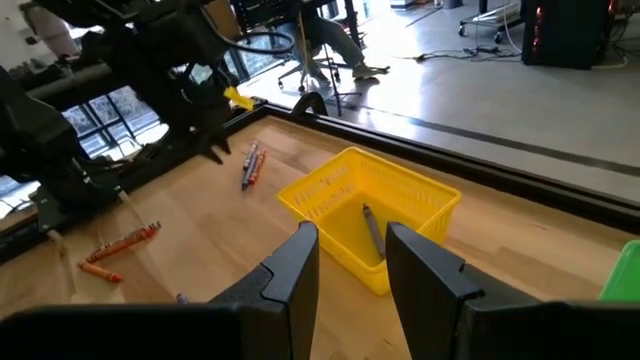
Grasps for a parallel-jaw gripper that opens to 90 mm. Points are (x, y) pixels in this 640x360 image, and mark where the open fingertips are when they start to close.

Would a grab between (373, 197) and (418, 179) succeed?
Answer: Yes

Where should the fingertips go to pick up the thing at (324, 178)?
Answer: [[297, 246], [320, 222]]

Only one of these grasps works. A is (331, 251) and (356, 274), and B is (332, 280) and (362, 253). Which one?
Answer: B

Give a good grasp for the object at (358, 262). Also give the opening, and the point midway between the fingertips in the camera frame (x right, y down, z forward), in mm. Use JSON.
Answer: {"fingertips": [[326, 244], [383, 302]], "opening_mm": 84, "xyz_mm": [22, 79, 282]}

